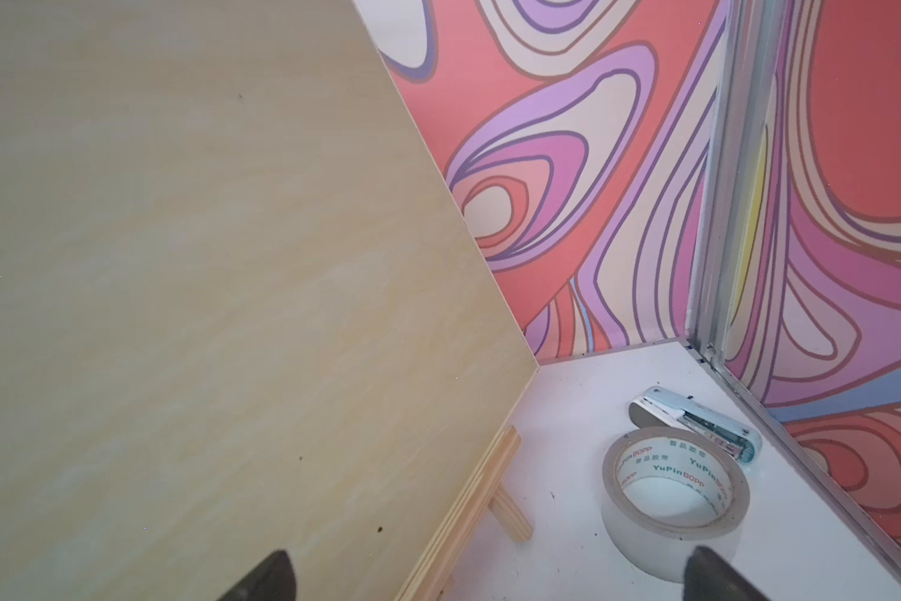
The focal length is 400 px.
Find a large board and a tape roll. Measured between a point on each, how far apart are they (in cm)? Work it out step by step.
Large board: pixel (235, 361), depth ≈ 17.1 cm
Tape roll: pixel (654, 532), depth ≈ 26.9 cm
Difference in the image plane ≈ 24.4 cm
Depth difference = 26.9 - 17.1 = 9.8 cm
Distance = √(difference in the image plane² + depth difference²) = √(24.4² + 9.8²) = 26.3 cm
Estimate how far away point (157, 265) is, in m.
0.16
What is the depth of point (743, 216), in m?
0.44
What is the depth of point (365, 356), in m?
0.22
